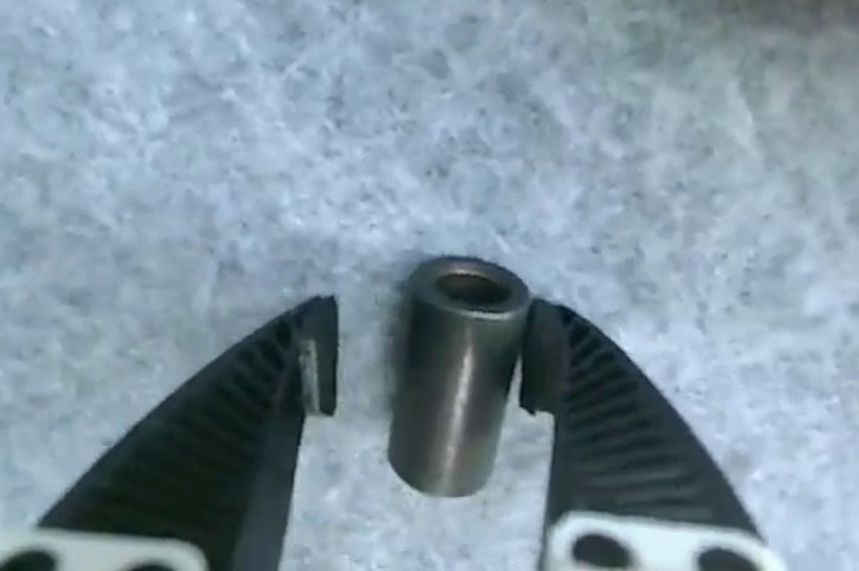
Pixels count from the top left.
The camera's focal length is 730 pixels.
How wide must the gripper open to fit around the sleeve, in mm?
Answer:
19 mm
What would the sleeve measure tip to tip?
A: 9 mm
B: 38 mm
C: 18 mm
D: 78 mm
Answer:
B
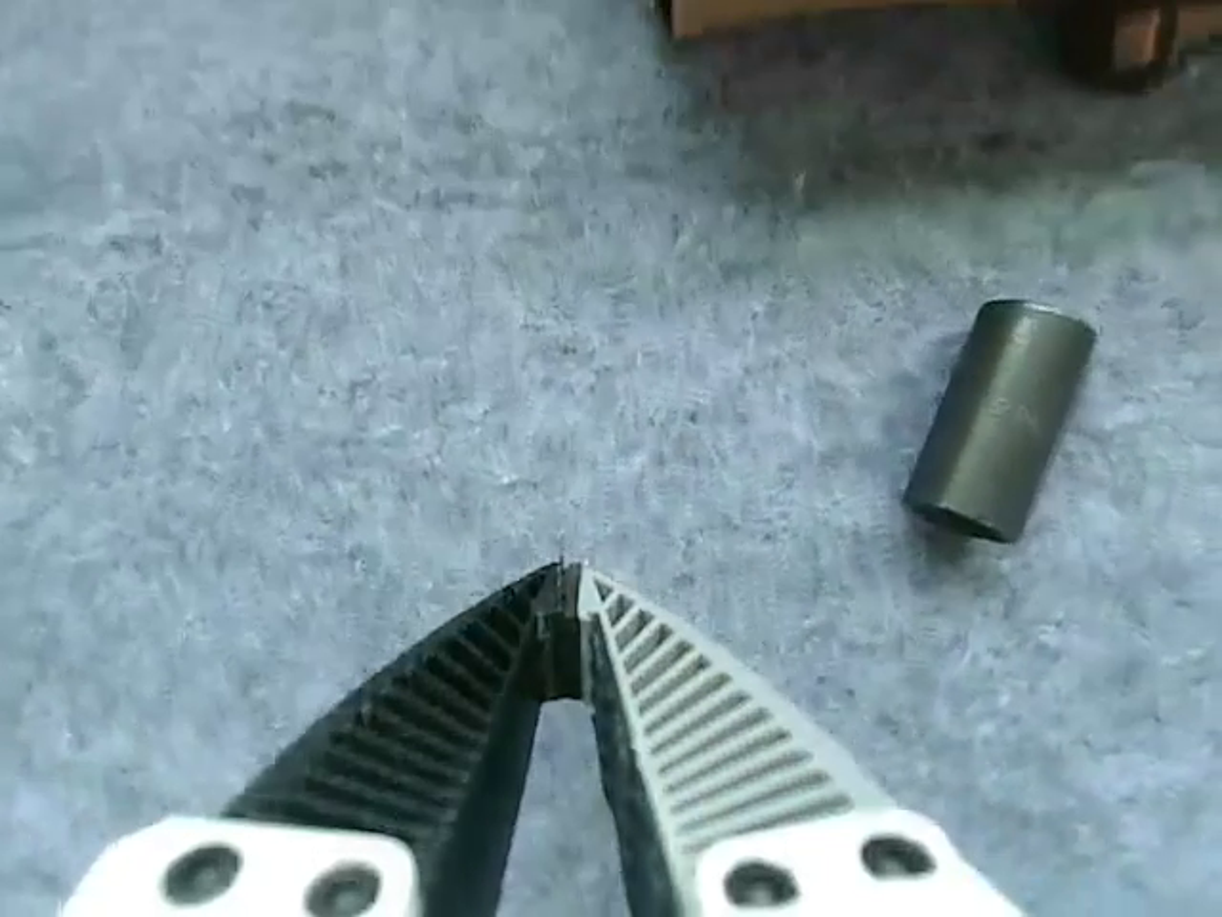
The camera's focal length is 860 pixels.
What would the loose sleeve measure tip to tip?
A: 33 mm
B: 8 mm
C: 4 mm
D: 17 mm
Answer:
A
